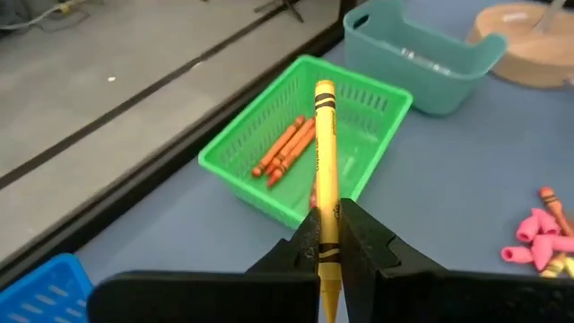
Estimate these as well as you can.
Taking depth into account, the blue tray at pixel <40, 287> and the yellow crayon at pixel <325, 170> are 18 cm apart.
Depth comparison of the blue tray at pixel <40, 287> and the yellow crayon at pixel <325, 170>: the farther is the blue tray.
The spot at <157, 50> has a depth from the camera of 176 cm.
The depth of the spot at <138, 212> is 25 cm.
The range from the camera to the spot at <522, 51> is 32 cm.
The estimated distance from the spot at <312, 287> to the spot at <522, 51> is 41 cm.
